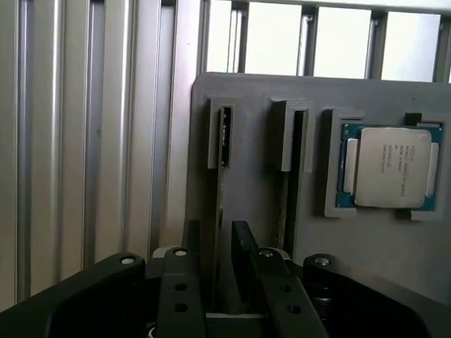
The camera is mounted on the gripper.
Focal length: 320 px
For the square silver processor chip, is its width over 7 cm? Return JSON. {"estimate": false}
